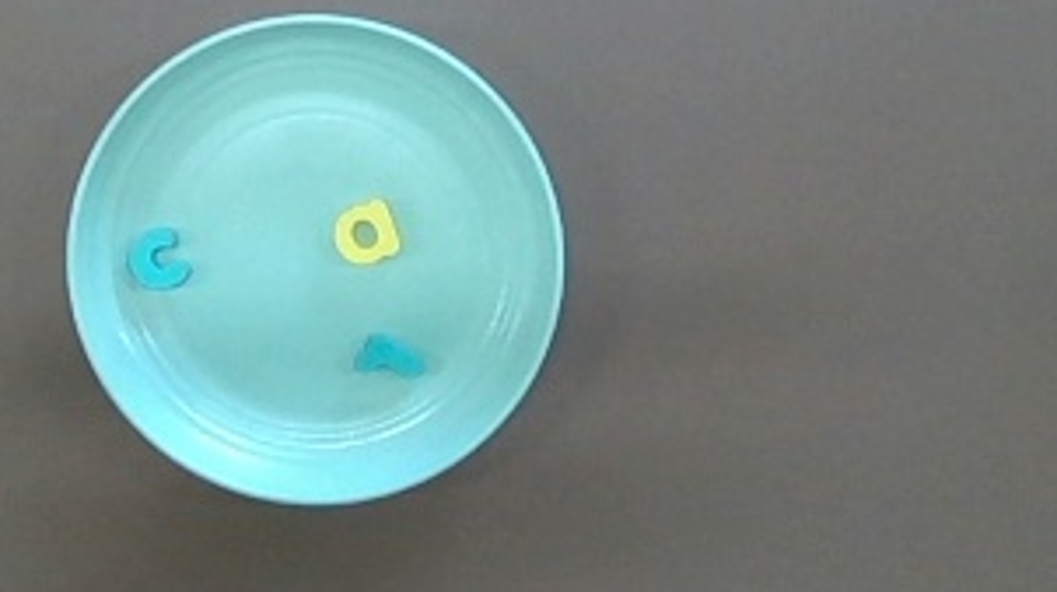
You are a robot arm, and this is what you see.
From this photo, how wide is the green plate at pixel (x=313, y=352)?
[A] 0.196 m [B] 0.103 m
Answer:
A
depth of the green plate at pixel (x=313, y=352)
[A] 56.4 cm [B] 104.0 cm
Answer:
A
